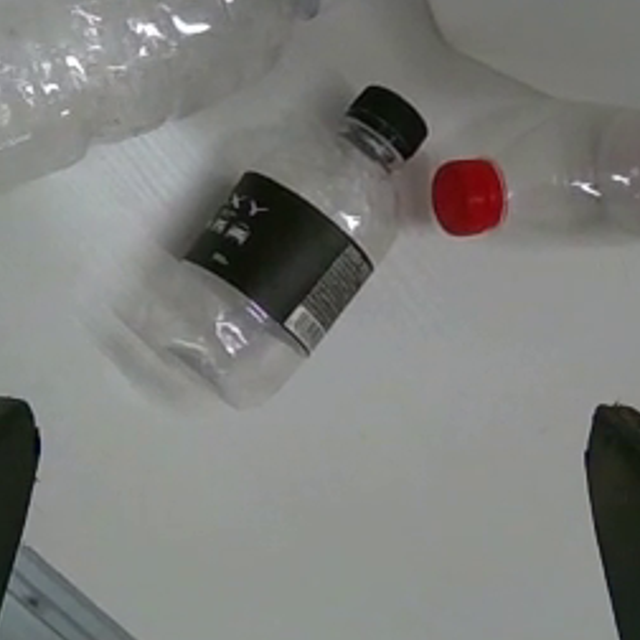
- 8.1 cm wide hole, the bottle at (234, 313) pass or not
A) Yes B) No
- A)
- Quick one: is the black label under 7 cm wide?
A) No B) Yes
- B)
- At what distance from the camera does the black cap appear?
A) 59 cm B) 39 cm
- B)
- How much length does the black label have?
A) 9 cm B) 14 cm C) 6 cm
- C)
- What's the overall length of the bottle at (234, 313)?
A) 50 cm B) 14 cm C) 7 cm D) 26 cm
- B)
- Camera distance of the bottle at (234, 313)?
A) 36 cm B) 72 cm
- A)
